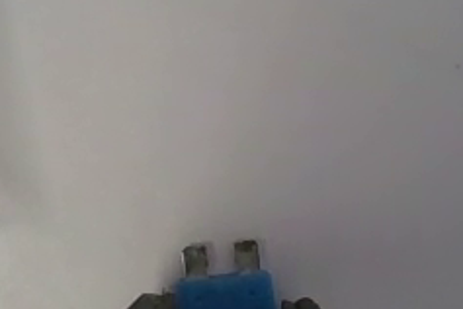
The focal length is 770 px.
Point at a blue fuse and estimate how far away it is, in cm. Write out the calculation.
Location: (223, 308)
Opposite edges: (177, 296), (272, 288)
Size in the image = √((272 - 177)² + (296 - 288)²) = 95 px
Real size ≈ 1.8 cm
Distance from the camera = focal length × real size / size in the image = 770 × 1.8 / 95 = 14.6 cm
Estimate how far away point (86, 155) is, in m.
0.147
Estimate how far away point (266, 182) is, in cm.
14.8
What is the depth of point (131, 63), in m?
0.143
